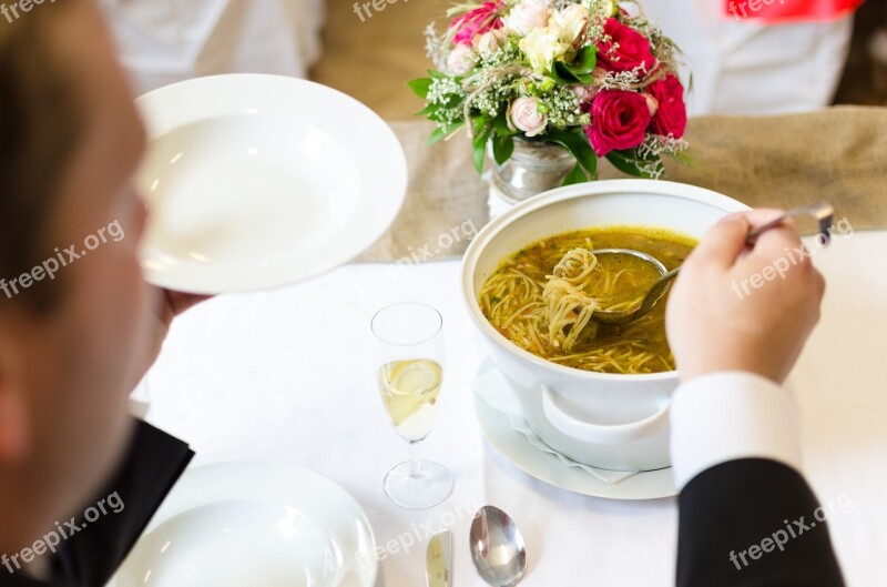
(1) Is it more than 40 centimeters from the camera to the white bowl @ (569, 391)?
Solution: yes
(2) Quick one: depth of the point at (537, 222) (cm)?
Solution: The camera is 118.6 centimeters from the point at (537, 222).
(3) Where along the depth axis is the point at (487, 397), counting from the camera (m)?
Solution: 1.132 meters from the camera.
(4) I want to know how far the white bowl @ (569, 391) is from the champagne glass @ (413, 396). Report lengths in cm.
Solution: Close to 12.7 centimeters.
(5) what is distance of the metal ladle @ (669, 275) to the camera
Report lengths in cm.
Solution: I'd estimate 109.2 centimeters.
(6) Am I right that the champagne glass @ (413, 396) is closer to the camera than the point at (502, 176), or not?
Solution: yes
